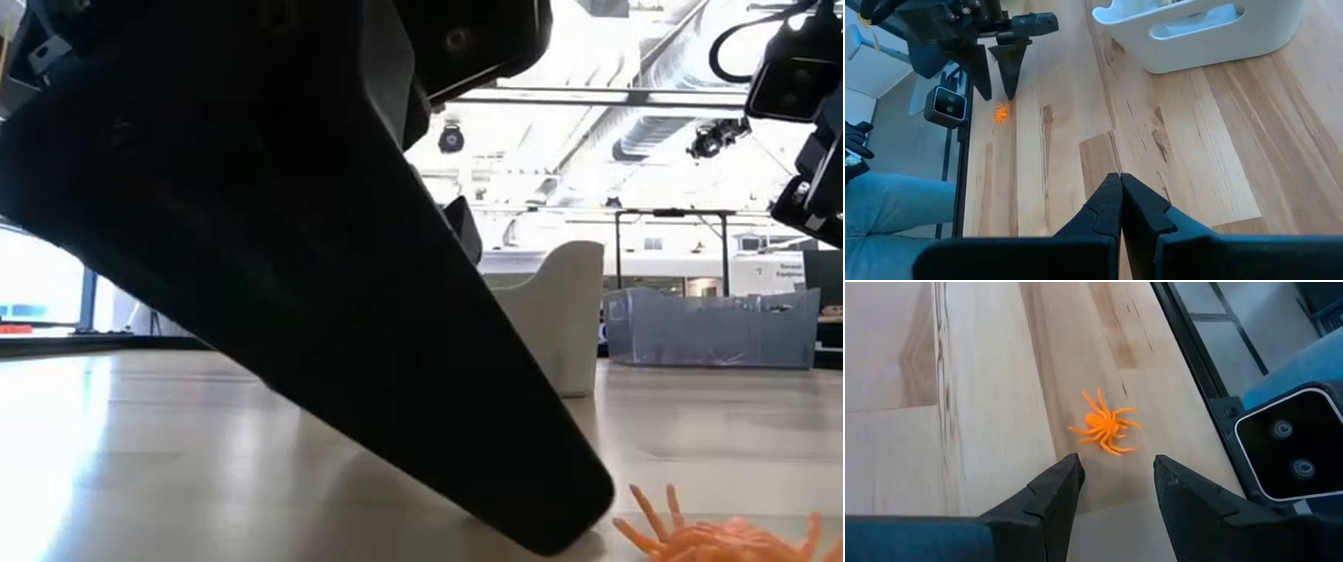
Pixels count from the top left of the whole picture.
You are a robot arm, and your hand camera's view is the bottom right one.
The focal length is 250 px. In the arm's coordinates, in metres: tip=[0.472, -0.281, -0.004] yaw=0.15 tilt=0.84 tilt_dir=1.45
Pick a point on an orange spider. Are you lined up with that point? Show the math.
Orange spider: pixel (1105, 426)
Going straight down, the gripper lands at: (1113, 472)
Gap right in the picture ≈ -0.004 m
Gap up in the picture ≈ 0.022 m
Picture right, in the arm's axes = (cos(yaw), sin(yaw)) = (cos(0.15), sin(0.15)) = (0.989, 0.149)
Picture up, in the arm's axes = (-sin(yaw), cos(yaw)) = (-0.149, 0.989)
Move = gap right * picture right + gap up * picture up = -0.004 * (0.989, 0.149) + 0.022 * (-0.149, 0.989) = (-0.007, 0.021) m
Target = tip + move = (0.472, -0.281) + (-0.007, 0.021) = (0.465, -0.260) m
Distance to move = sqrt((-0.007)^2 + 0.021^2) = 0.022 m
Lined up (within 0.02 m)? 0.022 >= 0.02, so no
